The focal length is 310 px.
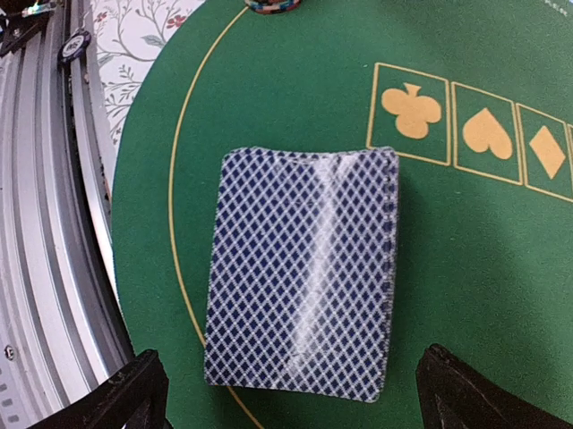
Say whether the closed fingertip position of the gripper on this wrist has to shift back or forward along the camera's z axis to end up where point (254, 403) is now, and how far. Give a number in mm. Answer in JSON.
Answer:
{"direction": "forward", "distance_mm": 20}

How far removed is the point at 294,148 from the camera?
5.54 inches

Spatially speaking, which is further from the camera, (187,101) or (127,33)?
(127,33)

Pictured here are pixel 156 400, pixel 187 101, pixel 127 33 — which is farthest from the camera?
pixel 127 33

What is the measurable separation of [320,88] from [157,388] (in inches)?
6.01

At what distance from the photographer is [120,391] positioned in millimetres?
66

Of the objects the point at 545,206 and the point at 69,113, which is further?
the point at 69,113

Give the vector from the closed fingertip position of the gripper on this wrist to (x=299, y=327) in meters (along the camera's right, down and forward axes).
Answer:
(0.002, -0.015, 0.001)

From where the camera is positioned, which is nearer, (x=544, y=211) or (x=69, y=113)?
(x=544, y=211)

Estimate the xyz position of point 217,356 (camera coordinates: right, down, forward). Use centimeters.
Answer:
(-2.4, 4.9, 9.4)

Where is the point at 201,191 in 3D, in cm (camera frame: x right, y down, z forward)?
(-4.0, -1.0, 13.9)

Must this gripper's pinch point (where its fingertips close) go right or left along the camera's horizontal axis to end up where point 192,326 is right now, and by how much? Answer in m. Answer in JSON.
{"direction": "left", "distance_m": 0.044}

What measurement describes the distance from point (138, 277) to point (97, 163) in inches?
3.46

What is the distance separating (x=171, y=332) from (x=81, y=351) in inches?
2.38

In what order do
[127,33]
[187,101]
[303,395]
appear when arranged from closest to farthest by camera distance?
[303,395], [187,101], [127,33]

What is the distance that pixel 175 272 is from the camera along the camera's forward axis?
131mm

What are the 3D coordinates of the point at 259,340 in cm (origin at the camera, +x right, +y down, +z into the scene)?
(-0.9, 4.2, 9.4)

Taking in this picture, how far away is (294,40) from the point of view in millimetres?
159

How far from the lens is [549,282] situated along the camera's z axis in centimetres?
11.3

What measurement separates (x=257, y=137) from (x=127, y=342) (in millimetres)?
126

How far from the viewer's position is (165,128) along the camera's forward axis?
0.494ft

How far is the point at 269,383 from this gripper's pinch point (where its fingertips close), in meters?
0.009

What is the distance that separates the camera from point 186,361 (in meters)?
0.12

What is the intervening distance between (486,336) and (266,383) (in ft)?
0.33

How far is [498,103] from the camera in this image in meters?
0.14

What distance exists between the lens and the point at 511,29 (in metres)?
0.15

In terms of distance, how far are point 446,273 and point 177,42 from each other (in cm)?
20.3
